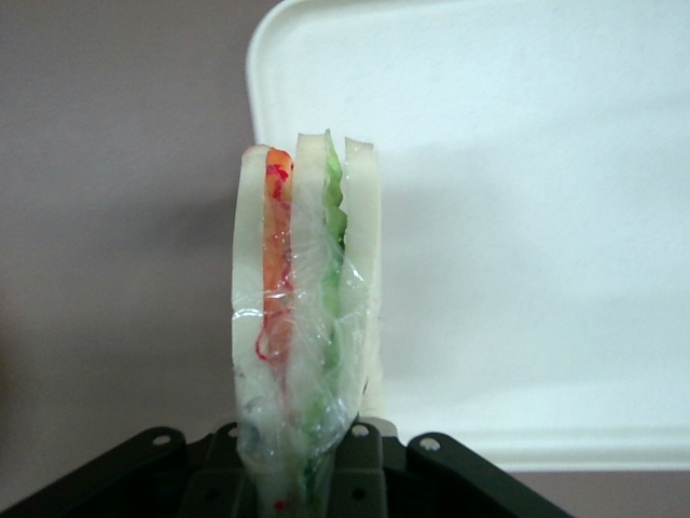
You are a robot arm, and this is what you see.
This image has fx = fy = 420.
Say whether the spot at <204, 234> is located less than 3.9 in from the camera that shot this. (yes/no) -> no
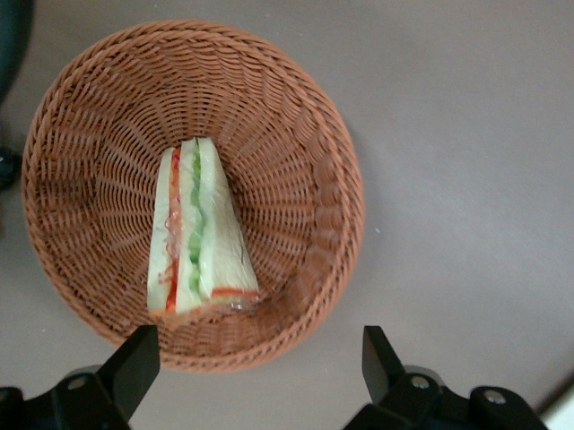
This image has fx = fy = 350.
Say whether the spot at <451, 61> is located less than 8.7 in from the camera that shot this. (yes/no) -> no
